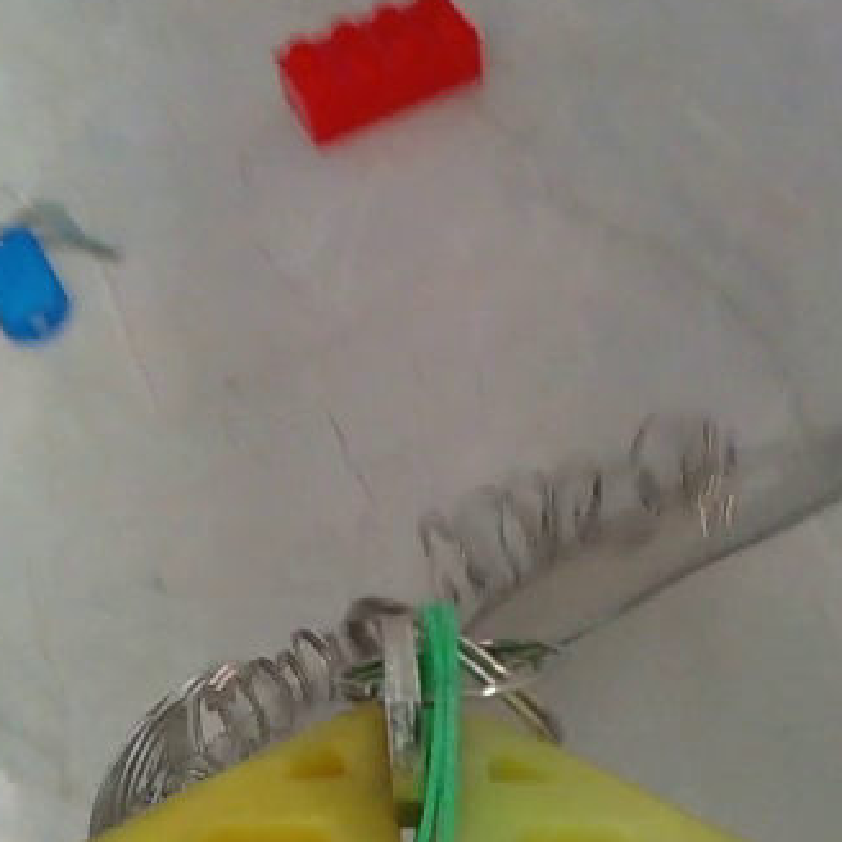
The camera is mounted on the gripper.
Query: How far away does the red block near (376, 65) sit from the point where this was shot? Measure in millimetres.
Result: ~330 mm
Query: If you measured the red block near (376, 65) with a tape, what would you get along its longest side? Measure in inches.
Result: ~2.6 in
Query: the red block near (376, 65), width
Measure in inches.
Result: ~1.3 in
